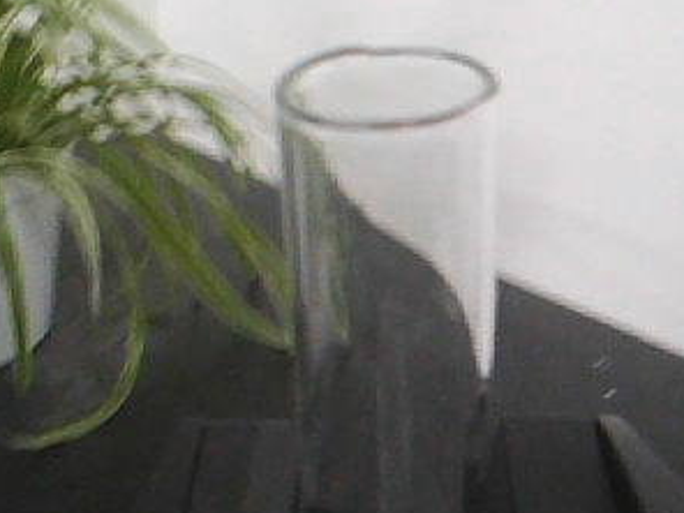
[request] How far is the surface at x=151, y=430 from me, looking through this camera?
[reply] In this image, the depth of the surface at x=151, y=430 is roughly 0.66 meters.
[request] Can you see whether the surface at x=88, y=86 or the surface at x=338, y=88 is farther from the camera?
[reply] When the surface at x=88, y=86 and the surface at x=338, y=88 are compared by camera distance, the farther is the surface at x=88, y=86.
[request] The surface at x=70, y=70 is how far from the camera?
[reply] The picture puts the surface at x=70, y=70 at a depth of 0.69 meters.
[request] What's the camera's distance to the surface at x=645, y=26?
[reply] The surface at x=645, y=26 appears at a camera distance of 0.73 meters.
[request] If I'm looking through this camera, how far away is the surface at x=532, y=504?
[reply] From where the picture was taken, the surface at x=532, y=504 is about 0.10 meters away.
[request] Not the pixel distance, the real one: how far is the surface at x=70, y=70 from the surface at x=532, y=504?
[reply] Measured point to point, the surface at x=70, y=70 and the surface at x=532, y=504 are 0.63 meters apart.
